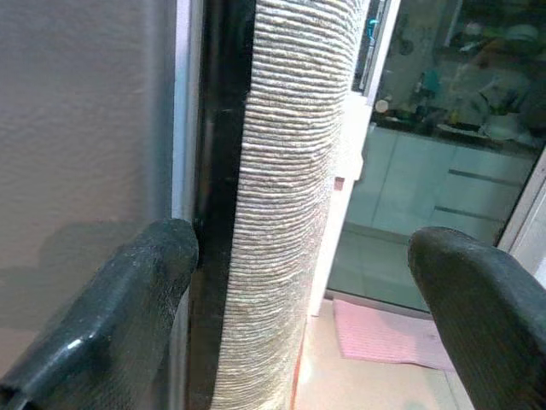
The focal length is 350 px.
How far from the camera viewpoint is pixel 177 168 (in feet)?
0.305

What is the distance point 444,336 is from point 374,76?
1.020 meters

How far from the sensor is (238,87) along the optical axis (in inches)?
2.95

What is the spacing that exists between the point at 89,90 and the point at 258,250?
0.060m

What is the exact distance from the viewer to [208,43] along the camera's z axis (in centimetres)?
7.4

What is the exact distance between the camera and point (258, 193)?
0.286ft

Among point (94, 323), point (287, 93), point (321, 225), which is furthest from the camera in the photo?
point (321, 225)

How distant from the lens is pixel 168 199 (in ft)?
0.335

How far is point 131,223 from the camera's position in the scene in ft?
0.345

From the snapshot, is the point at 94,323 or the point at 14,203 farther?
the point at 14,203

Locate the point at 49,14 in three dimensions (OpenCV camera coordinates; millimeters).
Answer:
(-52, -45, 80)

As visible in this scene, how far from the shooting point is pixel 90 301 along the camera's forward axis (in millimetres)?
60

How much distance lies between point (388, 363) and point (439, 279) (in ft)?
3.758

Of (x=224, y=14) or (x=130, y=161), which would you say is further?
(x=130, y=161)

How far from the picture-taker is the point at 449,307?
81 millimetres

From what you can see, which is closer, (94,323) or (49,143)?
(94,323)

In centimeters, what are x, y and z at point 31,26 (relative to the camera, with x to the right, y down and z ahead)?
(-5.7, -4.2, 8.0)

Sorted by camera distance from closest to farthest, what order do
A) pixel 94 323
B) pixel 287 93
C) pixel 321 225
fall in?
pixel 94 323 < pixel 287 93 < pixel 321 225

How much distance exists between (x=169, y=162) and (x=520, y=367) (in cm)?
9.1

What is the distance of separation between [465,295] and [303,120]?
0.055m

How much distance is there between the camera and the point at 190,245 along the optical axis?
0.091m

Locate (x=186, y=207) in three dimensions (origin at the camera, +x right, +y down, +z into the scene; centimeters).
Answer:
(-2.4, 0.0, 9.4)

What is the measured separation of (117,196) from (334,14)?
0.250 ft
